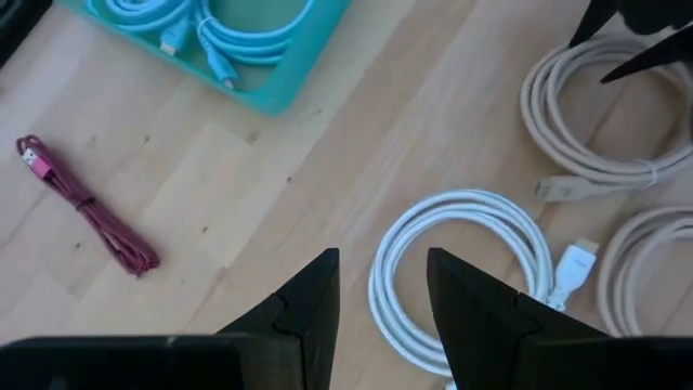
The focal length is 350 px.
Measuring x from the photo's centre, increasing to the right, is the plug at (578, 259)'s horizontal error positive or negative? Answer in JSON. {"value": "positive"}
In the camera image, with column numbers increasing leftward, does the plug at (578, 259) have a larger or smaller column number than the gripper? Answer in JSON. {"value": "smaller"}
